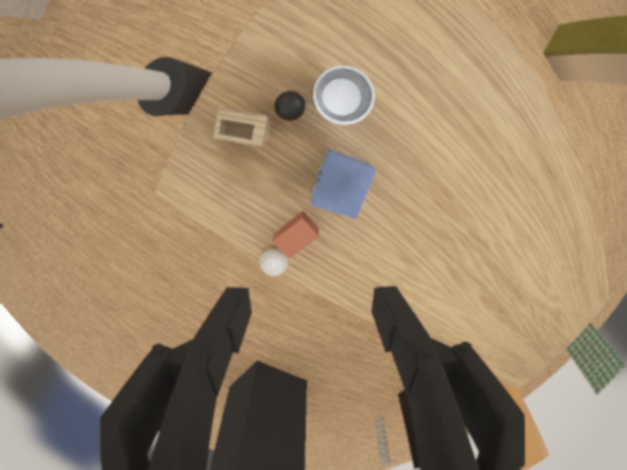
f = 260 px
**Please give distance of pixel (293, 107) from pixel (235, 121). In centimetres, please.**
8.3 centimeters

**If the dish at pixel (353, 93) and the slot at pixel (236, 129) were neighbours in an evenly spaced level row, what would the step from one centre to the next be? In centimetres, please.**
13.8 centimeters

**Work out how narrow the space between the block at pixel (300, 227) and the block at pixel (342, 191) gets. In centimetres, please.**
2.8 centimeters

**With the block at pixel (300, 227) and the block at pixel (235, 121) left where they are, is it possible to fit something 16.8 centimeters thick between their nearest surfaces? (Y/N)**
N

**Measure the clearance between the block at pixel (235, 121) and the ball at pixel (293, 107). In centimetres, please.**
0.9 centimeters

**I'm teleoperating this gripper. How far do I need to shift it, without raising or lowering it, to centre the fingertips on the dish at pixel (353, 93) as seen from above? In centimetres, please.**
12.1 centimeters

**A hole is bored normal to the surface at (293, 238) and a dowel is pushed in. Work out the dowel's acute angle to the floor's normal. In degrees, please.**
0°

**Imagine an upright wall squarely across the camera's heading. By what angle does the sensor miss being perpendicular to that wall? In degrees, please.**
26°

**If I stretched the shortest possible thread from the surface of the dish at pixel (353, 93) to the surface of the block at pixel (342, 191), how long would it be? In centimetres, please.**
3.7 centimeters

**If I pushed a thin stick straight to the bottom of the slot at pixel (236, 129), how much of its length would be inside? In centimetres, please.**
2.4 centimeters

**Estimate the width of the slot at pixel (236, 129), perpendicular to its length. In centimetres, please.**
2.0 centimeters

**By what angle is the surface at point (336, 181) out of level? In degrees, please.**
0°

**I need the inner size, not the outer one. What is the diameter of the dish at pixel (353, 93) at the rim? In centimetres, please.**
6.9 centimeters

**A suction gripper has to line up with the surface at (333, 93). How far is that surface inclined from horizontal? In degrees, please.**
0°

